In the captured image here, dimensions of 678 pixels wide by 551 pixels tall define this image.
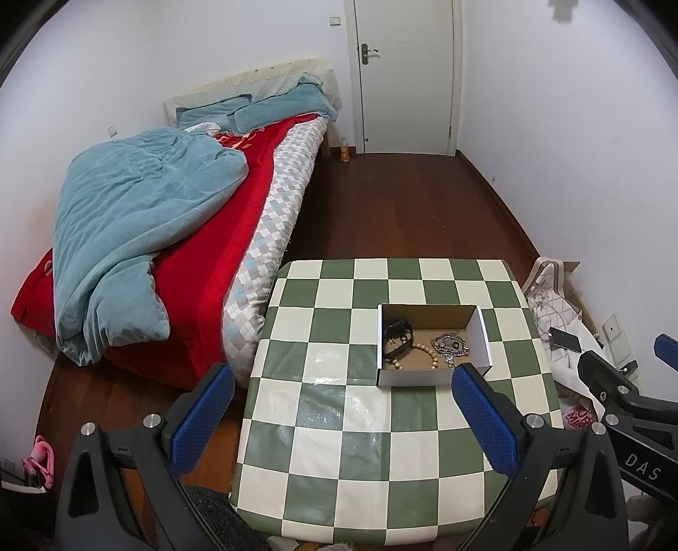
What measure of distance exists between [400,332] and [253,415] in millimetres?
299

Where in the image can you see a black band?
[398,335]

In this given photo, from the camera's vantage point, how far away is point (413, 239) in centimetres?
135.5

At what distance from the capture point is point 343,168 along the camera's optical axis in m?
2.056

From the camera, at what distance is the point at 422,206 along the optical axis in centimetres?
157.8

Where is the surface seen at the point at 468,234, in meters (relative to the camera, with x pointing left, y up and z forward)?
(-0.734, 0.240, 1.366)

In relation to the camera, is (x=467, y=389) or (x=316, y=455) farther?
(x=316, y=455)

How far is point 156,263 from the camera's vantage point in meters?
0.583

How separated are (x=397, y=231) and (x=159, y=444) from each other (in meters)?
1.436

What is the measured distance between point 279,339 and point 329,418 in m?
0.182

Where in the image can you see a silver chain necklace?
(450, 345)

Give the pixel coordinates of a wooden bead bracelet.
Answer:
[426, 357]

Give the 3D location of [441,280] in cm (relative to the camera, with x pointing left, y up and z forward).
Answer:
(-22.8, -1.1, 55.6)

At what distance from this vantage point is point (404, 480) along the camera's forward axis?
0.962ft

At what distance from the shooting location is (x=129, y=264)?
48.0 cm

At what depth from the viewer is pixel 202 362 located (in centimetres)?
52.8

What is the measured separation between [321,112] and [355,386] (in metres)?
1.859

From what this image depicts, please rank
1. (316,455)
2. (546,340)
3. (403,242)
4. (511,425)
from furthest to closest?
(403,242), (546,340), (316,455), (511,425)

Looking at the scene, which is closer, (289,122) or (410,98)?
(289,122)

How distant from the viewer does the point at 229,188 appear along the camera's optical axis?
788mm

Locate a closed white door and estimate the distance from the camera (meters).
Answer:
[404, 72], 1.653 meters

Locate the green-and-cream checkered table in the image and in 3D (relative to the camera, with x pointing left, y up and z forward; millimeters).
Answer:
[340, 435], at (-1, -245, 355)

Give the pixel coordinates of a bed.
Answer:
[175,236]
